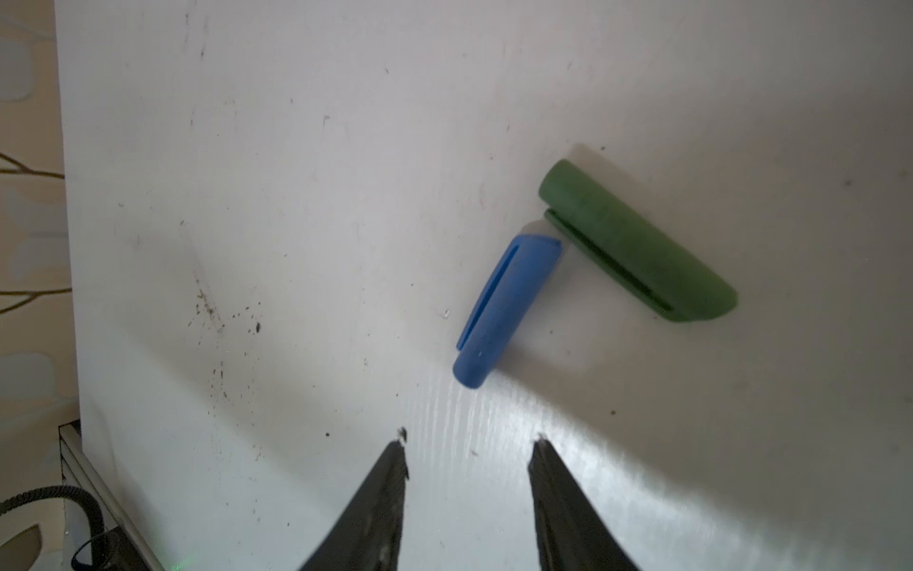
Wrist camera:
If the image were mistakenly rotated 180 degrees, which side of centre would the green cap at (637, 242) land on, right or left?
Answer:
left
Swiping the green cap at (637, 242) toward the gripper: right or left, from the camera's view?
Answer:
left
